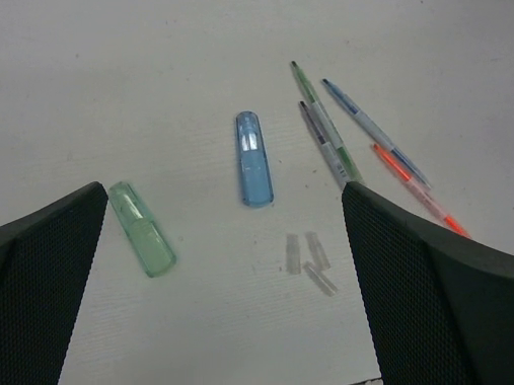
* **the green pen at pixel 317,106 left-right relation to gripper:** Right
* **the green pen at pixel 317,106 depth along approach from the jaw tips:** 191 millimeters
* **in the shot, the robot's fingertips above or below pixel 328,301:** Above
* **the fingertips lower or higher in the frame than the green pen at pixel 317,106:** Lower
